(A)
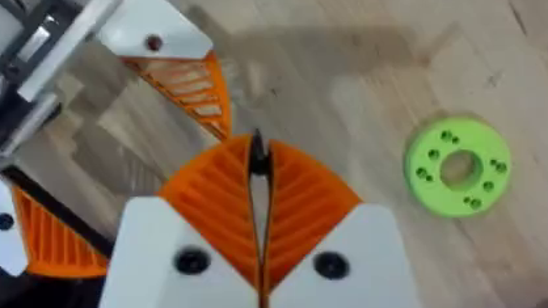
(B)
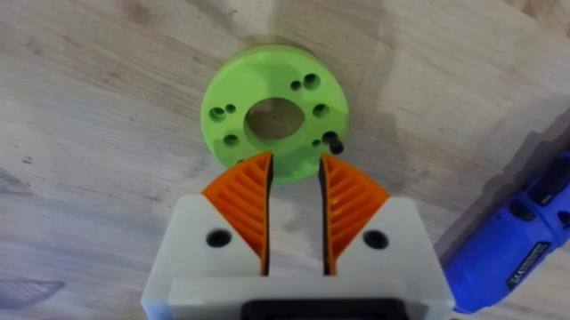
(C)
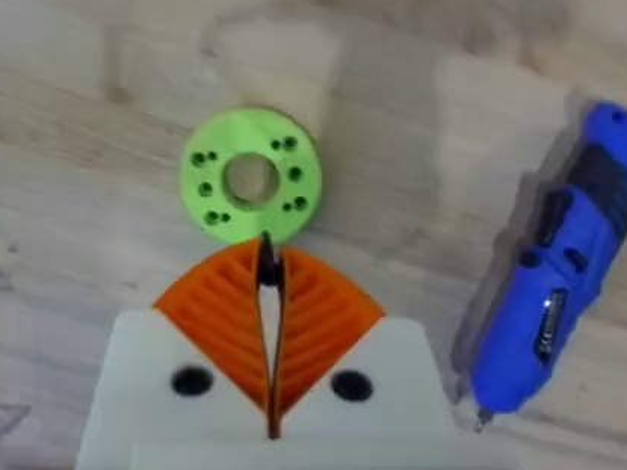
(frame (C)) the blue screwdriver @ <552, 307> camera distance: 35 cm
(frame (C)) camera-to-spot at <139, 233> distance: 37 cm
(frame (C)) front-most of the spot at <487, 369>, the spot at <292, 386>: The spot at <292, 386>
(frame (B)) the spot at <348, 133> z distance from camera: 22 cm
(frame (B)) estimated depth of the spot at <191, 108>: 21 cm
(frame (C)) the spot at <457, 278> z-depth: 39 cm
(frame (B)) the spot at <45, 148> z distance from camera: 22 cm
